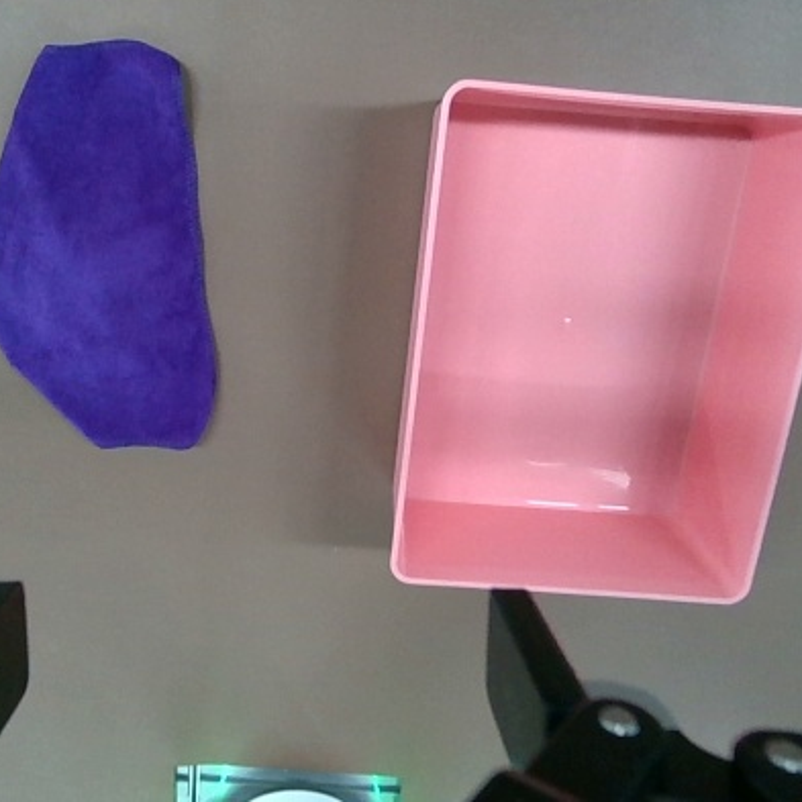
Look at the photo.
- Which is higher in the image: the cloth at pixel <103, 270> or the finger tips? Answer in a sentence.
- The cloth at pixel <103, 270> is higher in the image.
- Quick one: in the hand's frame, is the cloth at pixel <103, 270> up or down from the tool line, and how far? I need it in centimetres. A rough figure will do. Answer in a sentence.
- In the wrist camera image, the vertical offset of the cloth at pixel <103, 270> from the gripper's pointing line is 5cm up.
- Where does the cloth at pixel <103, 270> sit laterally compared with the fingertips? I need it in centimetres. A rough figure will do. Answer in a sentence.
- Lining my fingers up with the cloth at pixel <103, 270> takes a sideways move of 14cm to the left.
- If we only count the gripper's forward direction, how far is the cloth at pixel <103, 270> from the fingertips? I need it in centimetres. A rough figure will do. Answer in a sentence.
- In the gripper's forward direction, the gap from the tips to the cloth at pixel <103, 270> measures 40cm.
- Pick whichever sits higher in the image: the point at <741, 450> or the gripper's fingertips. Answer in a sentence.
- The point at <741, 450> is higher in the image.
